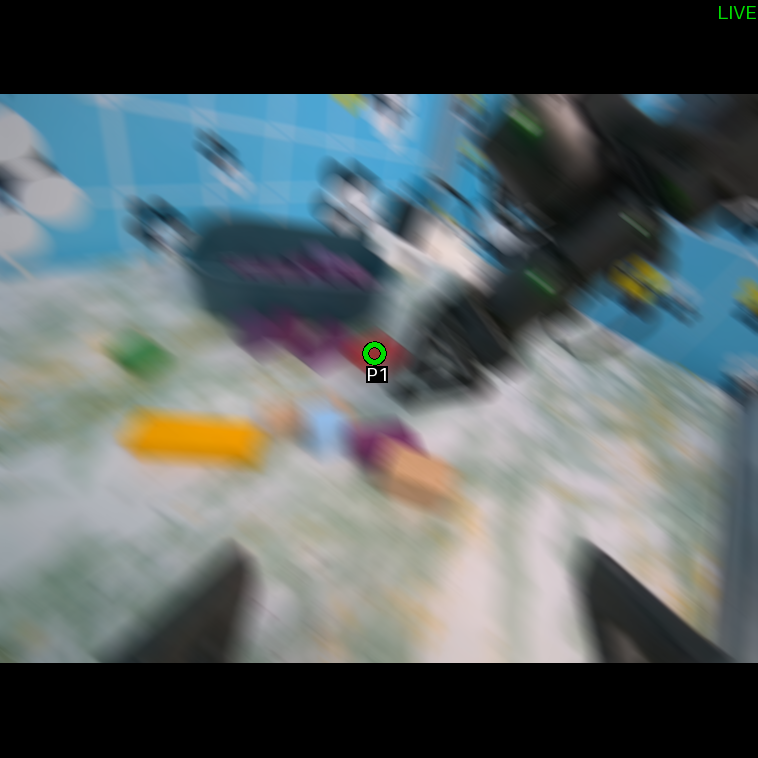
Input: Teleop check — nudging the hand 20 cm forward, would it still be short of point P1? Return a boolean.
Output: True
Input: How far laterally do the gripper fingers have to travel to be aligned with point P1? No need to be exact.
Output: Something like 4 cm left.
